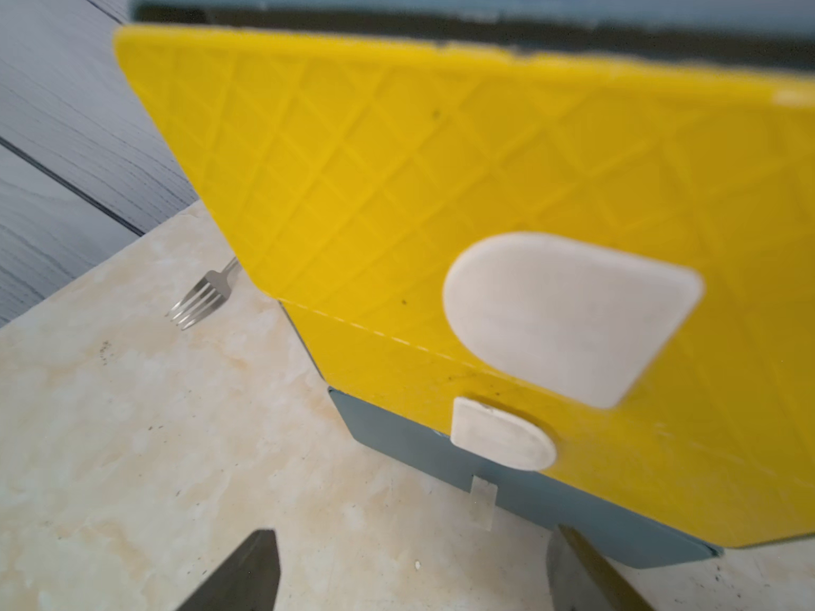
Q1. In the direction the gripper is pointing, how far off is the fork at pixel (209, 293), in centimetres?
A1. Approximately 24.3 cm.

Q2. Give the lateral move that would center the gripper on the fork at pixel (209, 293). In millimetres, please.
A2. Left by 192 mm.

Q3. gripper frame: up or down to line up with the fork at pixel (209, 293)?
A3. Down.

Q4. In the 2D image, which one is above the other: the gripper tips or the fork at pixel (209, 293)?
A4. The fork at pixel (209, 293).

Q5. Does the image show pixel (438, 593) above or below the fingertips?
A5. Below.

